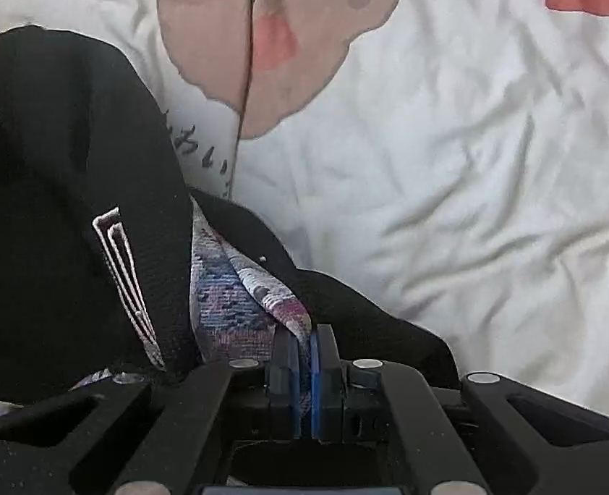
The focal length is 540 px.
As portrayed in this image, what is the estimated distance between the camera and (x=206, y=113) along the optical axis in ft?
1.09

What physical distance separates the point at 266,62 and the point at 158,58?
3.21 inches

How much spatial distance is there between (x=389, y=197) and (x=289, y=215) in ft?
0.19

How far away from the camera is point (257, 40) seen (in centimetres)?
33.0

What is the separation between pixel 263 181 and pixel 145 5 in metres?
0.17

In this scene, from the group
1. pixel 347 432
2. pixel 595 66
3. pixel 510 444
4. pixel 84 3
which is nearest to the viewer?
pixel 510 444

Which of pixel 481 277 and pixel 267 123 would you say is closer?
pixel 481 277

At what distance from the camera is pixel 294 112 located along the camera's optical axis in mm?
319

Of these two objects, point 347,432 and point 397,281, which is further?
point 397,281

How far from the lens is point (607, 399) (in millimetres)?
253

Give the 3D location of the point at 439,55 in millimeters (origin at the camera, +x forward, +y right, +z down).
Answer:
(305, 83, -116)

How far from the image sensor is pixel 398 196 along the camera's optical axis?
299 mm

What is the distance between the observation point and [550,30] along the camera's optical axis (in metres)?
0.29

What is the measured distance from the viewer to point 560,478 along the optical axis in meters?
0.06

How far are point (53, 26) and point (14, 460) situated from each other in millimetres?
416

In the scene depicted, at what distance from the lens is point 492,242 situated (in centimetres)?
28.5

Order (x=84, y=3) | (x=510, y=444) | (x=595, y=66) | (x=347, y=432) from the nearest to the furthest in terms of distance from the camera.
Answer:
(x=510, y=444) → (x=347, y=432) → (x=595, y=66) → (x=84, y=3)

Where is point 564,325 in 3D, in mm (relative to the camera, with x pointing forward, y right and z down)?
(269, 143, 45)

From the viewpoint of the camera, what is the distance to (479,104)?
296 millimetres

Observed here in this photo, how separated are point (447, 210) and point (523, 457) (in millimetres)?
238

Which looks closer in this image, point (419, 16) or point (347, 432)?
point (347, 432)

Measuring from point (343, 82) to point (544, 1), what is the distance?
14.5 cm

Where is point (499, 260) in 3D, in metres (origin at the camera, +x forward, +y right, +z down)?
(0.283, 0.108, 0.008)
